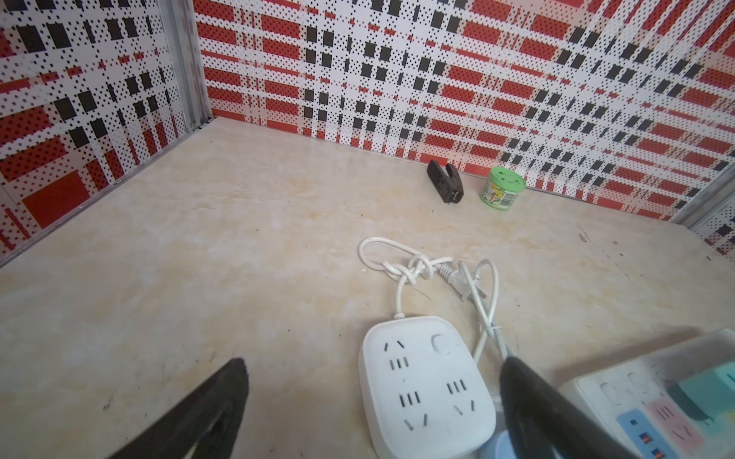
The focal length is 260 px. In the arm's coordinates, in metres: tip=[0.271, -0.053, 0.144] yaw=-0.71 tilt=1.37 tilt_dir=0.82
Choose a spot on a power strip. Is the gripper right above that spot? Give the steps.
Power strip: pixel (430, 410)
Where the gripper would land: below the image
Gap right in the image ≈ 0.067 m
Gap up in the image ≈ 0.029 m
Image right, in the arm's axes = (cos(yaw), sin(yaw)) = (cos(-0.71), sin(-0.71)) = (0.758, -0.652)
Image up, in the arm's axes = (-sin(yaw), cos(yaw)) = (0.652, 0.758)
Move = gap right × image right + gap up × image up = 0.067 × (0.758, -0.652) + 0.029 × (0.652, 0.758) = (0.070, -0.022) m
Target = tip + move = (0.271, -0.053) + (0.070, -0.022) = (0.341, -0.075) m
Distance to move = √(0.070² + (-0.022)²) = 0.073 m
Lined up (within 0.02 m)? 0.073 ≥ 0.02, so no
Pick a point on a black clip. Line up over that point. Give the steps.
Black clip: pixel (448, 184)
Where the gripper would land: below the image
Gap right in the image ≈ 0.166 m
Gap up in the image ≈ 0.370 m
Image right, in the arm's axes = (cos(yaw), sin(yaw)) = (cos(-0.71), sin(-0.71)) = (0.758, -0.652)
Image up, in the arm's axes = (-sin(yaw), cos(yaw)) = (0.652, 0.758)
Move = gap right × image right + gap up × image up = 0.166 × (0.758, -0.652) + 0.370 × (0.652, 0.758) = (0.367, 0.172) m
Target = tip + move = (0.271, -0.053) + (0.367, 0.172) = (0.638, 0.119) m
Distance to move = √(0.367² + 0.172²) = 0.405 m
Lined up already (within 0.02 m)? 0.405 ≥ 0.02, so no
